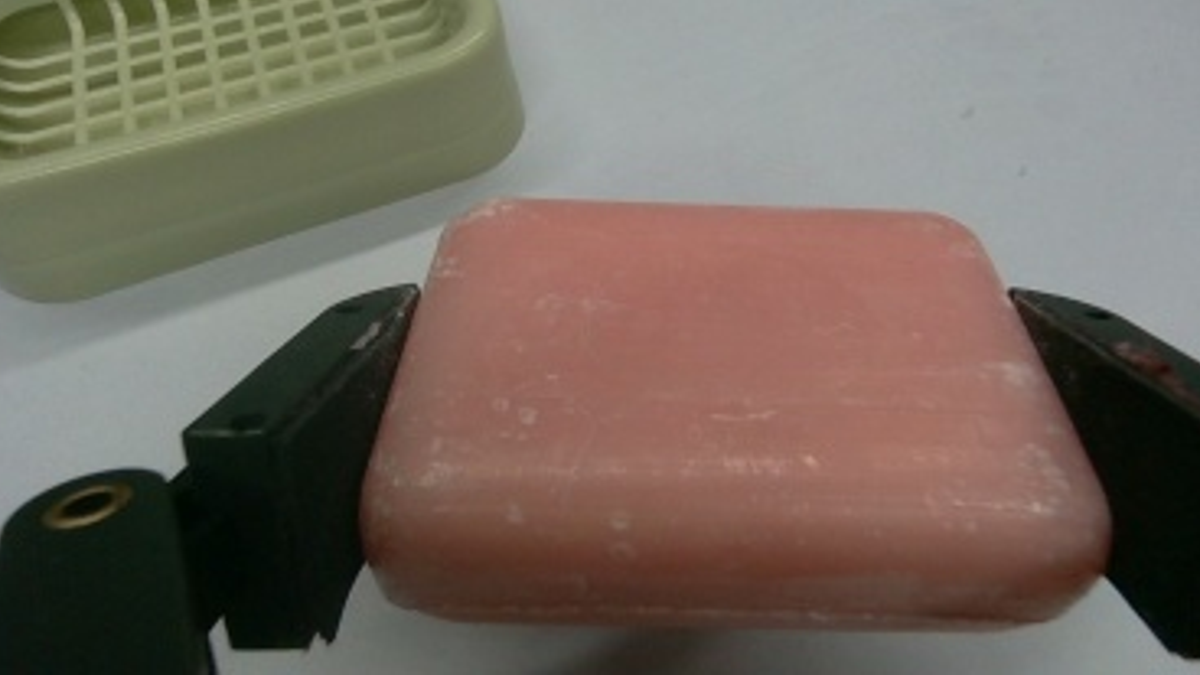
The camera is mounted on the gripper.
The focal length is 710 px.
How long do you think the pink soap bar is?
7.2 centimeters

Jaw opening for the pink soap bar?
4.9 centimeters

Which is at less depth: the pink soap bar or the pale green slatted soap dish?
The pink soap bar

